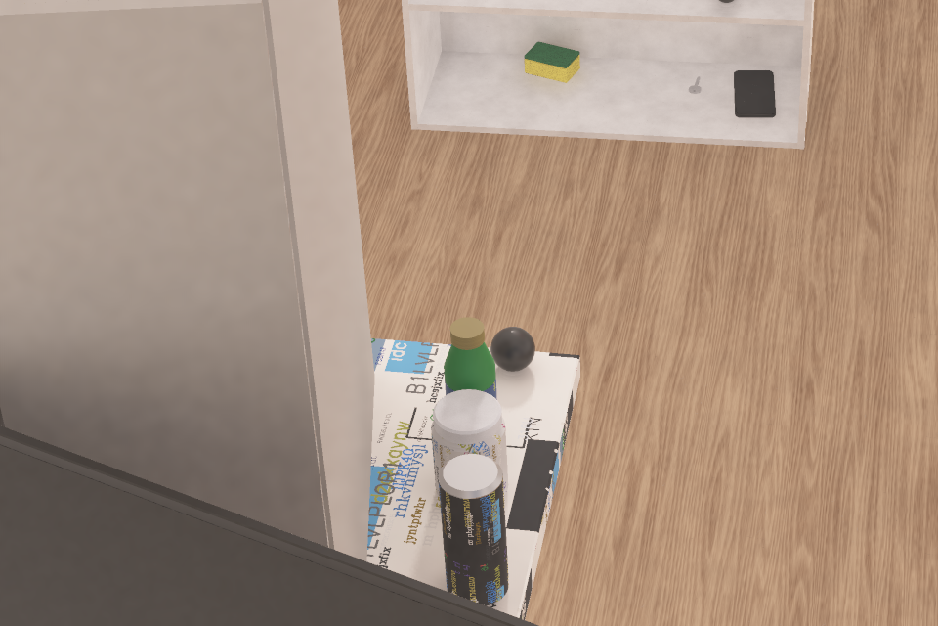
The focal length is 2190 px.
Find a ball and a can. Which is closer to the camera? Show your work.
Ball: at (513, 348), depth ~ 206.3 cm
Can: at (474, 528), depth ~ 178.6 cm
Depths: 178.6 < 206.3
Closer to the camera: can
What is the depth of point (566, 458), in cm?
322.1
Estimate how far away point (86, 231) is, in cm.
141.0
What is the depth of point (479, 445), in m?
1.89
